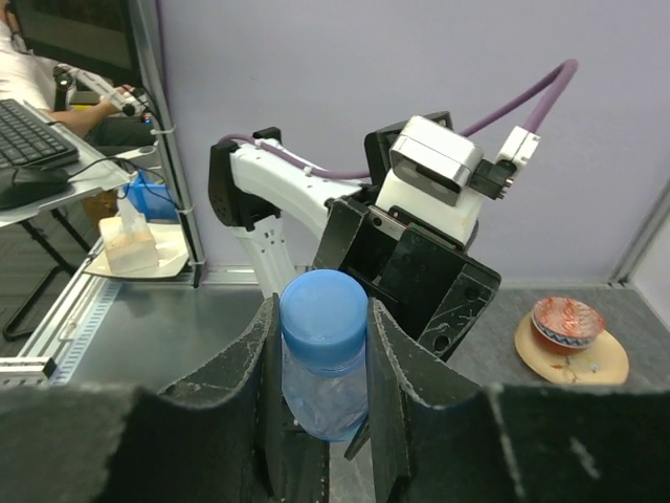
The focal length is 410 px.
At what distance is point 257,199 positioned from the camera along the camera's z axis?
0.55 metres

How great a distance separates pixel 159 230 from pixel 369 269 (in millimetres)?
896

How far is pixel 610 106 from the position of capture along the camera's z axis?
0.74 m

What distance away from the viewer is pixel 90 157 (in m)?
0.61

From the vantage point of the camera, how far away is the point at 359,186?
0.41 m

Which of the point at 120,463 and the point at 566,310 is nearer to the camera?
the point at 120,463

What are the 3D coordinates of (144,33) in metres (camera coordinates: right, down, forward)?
(-0.295, -0.344, 0.635)

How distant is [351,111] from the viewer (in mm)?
753

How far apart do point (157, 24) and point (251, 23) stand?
5.94 inches

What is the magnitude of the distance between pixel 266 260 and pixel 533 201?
2.011ft

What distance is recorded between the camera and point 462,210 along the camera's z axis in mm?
229

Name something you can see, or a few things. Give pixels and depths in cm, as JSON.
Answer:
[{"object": "cap", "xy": [324, 307], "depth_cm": 14.1}]

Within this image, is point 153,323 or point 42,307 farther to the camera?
point 42,307

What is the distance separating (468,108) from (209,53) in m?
0.47

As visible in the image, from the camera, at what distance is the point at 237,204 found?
1.734ft

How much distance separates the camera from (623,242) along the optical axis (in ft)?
3.09

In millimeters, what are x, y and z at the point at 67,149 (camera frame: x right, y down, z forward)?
(-395, -153, 602)
